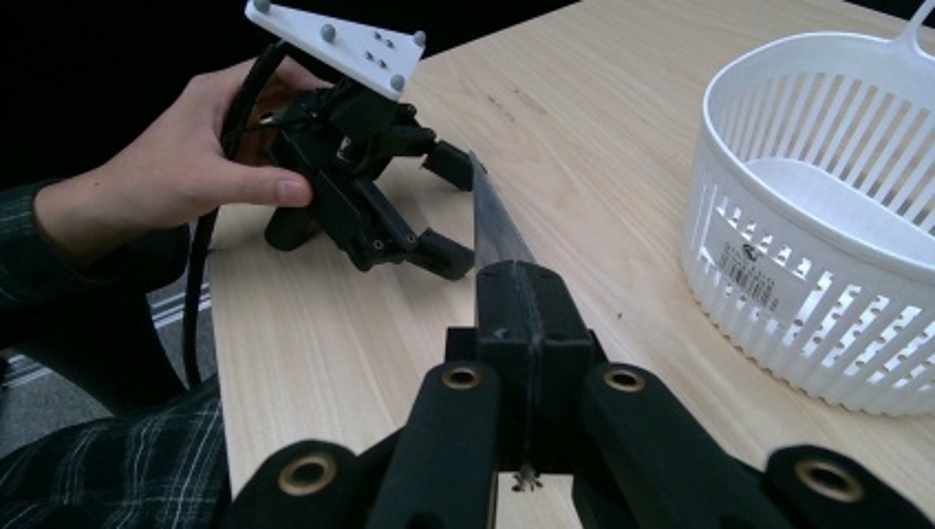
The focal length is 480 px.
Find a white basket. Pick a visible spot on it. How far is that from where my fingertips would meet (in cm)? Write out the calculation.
Where the fingertips would meet: at (504, 292), depth ~ 11.2 cm
White basket: at (810, 241), depth ~ 16.5 cm
Ahead = object depth - fingertip depth = 16.5 - 11.2 = 5.3 cm
Right of the fingertips ~ 11.0 cm
Down from the fingertips ~ -1.4 cm
Total distance = sqrt(ahead**2 + right**2 + down**2) = sqrt(5.3**2 + 11.0**2 + (-1.4)**2) = 12.3 cm
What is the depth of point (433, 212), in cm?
34.3
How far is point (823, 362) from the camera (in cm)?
19.7
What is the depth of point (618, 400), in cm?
6.5
